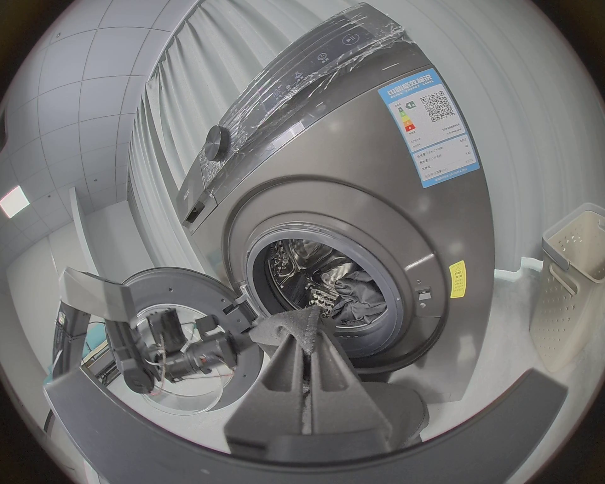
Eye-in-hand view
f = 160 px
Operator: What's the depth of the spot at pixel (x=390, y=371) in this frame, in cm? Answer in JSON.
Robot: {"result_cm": 27.1}
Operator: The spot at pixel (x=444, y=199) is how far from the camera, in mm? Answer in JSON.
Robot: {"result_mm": 134}
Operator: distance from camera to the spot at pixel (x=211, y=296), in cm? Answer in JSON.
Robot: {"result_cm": 35.3}
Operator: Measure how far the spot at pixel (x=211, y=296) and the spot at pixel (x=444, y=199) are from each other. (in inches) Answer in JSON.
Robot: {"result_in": 18.2}
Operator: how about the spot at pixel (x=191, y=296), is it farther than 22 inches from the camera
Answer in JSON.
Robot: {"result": false}
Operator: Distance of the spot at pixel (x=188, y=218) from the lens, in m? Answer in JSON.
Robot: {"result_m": 0.380}
